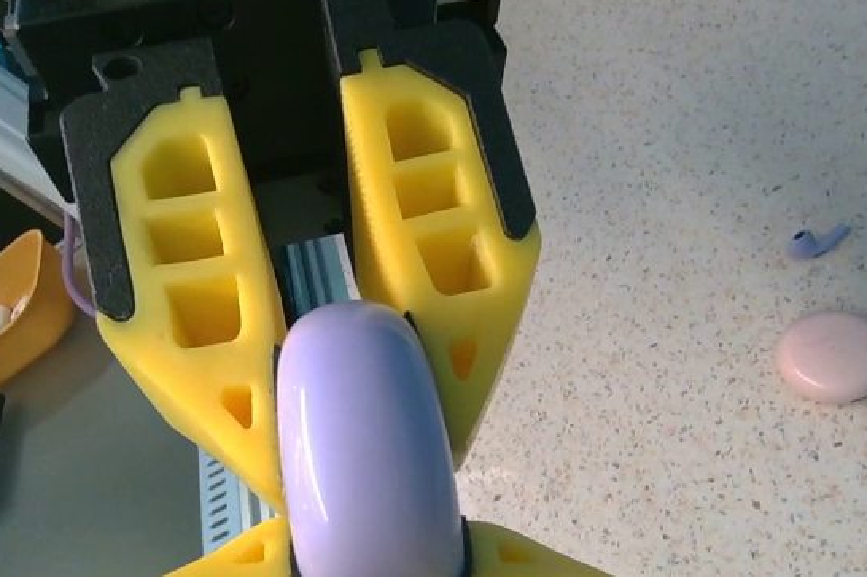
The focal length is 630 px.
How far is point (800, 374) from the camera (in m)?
0.31
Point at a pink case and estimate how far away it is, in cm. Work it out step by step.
Location: (831, 358)
Edges: (830, 312), (830, 402)
Apparent span = 402 − 312 = 90 px
Physical span ≈ 4.6 cm
Distance from the camera = focal length × physical span / apparent span = 630 × 4.6 / 90 = 32.2 cm
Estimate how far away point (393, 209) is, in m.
0.10
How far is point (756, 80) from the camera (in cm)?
42.4
